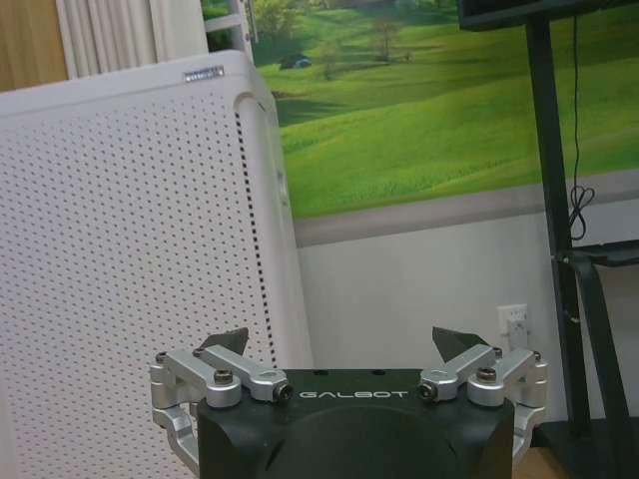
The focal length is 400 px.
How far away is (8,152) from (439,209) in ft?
3.227

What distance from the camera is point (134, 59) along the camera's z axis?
100.3cm

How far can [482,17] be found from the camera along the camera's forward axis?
86.9cm

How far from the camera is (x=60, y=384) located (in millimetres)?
668

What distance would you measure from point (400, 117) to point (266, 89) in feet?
1.536

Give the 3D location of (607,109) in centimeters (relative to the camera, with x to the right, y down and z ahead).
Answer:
(78.5, -37.3, 106.9)

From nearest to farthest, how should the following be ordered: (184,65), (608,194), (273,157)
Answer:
1. (184,65)
2. (273,157)
3. (608,194)

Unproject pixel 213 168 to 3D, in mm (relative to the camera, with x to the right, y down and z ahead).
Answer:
(-172, -123, 627)

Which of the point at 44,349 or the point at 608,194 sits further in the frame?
the point at 608,194

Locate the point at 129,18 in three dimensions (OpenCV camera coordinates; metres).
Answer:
(-0.491, -0.581, 0.999)

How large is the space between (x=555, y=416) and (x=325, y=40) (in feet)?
4.154

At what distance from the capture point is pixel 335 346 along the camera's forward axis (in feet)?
3.877

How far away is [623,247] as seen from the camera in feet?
3.131

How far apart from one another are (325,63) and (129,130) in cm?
67.3

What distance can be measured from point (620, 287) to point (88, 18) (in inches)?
63.87

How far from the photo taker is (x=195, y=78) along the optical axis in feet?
2.030

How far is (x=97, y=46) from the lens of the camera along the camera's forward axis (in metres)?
1.026

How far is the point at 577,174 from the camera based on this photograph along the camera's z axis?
1.090 m

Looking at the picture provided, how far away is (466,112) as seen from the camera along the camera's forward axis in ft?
3.605

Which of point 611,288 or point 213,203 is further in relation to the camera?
point 611,288

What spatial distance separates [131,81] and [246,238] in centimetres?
31.1

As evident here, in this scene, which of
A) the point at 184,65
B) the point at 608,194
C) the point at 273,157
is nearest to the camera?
the point at 184,65

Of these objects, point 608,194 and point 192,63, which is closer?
point 192,63
